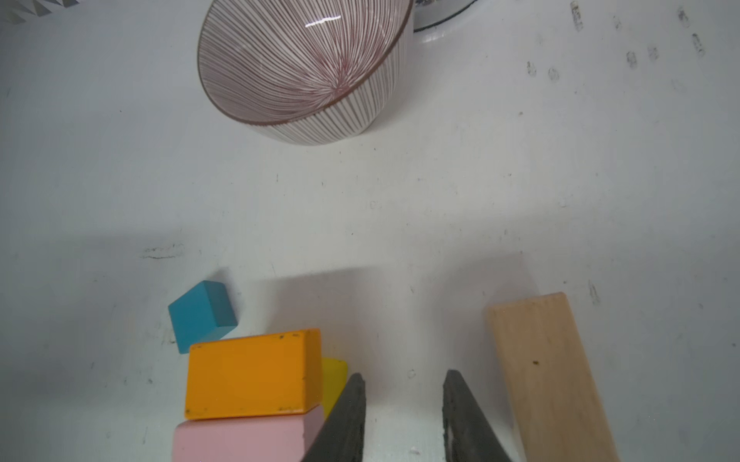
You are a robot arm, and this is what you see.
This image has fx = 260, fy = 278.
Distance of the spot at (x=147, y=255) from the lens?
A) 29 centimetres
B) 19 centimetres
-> B
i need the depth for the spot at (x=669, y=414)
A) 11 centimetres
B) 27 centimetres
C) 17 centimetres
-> A
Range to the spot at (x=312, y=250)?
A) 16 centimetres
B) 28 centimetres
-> A
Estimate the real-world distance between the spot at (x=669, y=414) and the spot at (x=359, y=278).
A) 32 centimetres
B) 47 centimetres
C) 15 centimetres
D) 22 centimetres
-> C
